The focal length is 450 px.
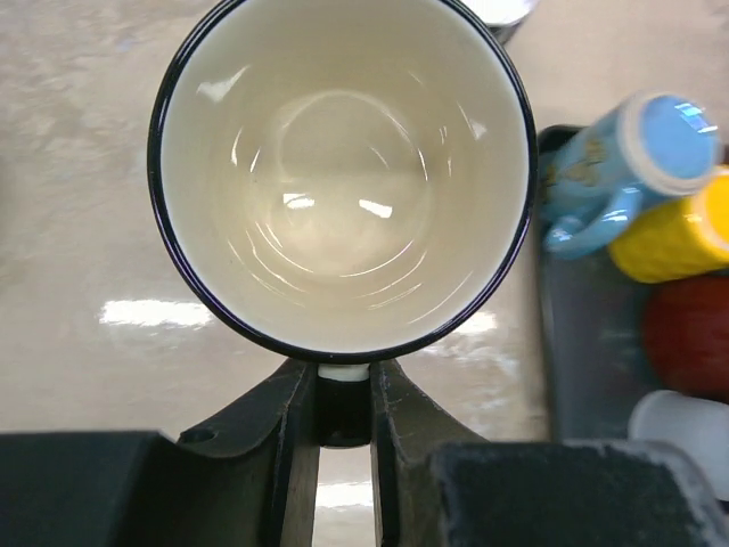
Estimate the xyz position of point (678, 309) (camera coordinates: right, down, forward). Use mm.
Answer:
(268, 28, 384)

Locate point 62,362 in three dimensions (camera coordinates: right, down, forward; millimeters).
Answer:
(-215, 60, 305)

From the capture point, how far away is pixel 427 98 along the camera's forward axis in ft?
0.406

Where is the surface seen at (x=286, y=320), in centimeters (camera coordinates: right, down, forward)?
(-2.2, 1.1, 11.7)

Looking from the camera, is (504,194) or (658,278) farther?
(658,278)

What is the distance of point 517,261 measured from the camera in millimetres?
393

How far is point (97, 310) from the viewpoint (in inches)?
12.42

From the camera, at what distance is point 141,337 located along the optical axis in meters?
0.318

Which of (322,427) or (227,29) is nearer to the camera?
(227,29)

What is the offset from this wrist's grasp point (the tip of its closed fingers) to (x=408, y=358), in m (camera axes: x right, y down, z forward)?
(0.038, 0.041, 0.209)

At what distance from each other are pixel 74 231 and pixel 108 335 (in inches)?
3.19

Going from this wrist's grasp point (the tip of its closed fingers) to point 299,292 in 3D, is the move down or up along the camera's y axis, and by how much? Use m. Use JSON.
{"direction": "up", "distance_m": 0.020}

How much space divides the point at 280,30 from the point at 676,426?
0.407m

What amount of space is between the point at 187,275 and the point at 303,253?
1.52 inches

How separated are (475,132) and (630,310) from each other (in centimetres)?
36.6

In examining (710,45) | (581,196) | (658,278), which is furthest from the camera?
(710,45)

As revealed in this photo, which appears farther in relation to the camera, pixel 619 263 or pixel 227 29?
pixel 619 263

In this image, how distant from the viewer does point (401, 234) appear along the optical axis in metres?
0.138

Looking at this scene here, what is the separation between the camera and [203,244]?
11.3 centimetres

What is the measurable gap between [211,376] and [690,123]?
38.8 centimetres

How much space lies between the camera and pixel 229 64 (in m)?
0.109

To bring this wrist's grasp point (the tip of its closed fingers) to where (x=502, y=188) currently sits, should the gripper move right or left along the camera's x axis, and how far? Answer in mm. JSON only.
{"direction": "right", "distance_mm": 42}

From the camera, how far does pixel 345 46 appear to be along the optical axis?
11.7cm

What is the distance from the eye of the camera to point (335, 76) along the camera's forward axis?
12.6 centimetres

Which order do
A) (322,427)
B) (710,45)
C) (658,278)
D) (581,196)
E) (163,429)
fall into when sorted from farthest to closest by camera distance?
(710,45) → (658,278) → (581,196) → (163,429) → (322,427)

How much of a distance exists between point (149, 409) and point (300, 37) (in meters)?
0.287

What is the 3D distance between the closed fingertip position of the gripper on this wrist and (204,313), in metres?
0.216
